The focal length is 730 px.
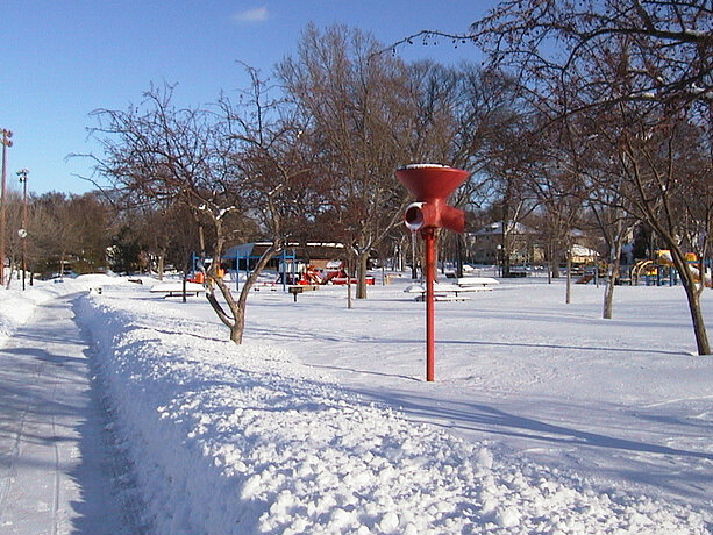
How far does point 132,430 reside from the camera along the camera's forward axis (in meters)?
8.12

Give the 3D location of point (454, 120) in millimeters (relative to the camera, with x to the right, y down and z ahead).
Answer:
(5018, -7548, 37086)

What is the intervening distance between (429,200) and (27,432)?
5.99 m

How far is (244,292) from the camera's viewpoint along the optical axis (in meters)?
15.3

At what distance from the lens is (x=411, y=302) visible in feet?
104

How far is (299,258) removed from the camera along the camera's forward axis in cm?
5945

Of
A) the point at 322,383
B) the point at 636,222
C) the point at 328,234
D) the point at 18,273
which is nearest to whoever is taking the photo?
the point at 322,383

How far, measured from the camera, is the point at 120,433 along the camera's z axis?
8209 millimetres

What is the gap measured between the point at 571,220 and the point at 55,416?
2235cm

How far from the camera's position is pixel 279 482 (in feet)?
15.7

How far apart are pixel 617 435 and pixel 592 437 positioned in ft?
0.86

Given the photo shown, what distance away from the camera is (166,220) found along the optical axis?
1887 cm

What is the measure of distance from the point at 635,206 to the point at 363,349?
19.6ft

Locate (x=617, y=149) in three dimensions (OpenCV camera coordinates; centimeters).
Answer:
(304, -138, 837)

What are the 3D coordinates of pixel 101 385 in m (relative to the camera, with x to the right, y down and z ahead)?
(-4.00, 1.86, 11.56)

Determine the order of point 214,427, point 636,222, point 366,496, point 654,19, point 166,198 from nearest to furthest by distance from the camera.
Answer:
point 366,496 < point 654,19 < point 214,427 < point 166,198 < point 636,222

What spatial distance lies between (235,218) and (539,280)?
45.1m

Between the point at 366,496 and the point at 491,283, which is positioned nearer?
the point at 366,496

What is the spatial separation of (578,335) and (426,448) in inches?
414

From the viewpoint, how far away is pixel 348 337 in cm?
1646

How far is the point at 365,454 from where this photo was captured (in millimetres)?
5542

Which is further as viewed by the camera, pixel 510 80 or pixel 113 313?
pixel 113 313

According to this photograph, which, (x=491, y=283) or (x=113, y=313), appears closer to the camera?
(x=113, y=313)
